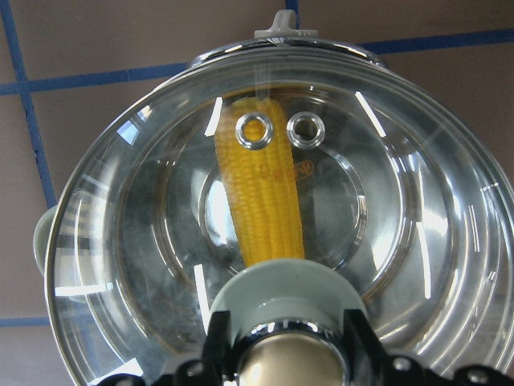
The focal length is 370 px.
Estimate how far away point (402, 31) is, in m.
0.294
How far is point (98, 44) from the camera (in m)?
0.311
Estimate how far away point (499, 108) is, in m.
0.305
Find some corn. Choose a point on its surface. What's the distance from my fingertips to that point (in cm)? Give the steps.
Where the fingertips would meet: pixel (287, 330), depth ≈ 16.0 cm
Corn: pixel (259, 182), depth ≈ 23.6 cm
Forward = object depth − fingertip depth = 23.6 − 16.0 = 7.6 cm
Right of the fingertips ≈ -1.2 cm
Down from the fingertips ≈ -6.5 cm
Straight-line distance = √(forward² + right² + down²) = √(7.6² + (-1.2)² + (-6.5)²) = 10.1 cm
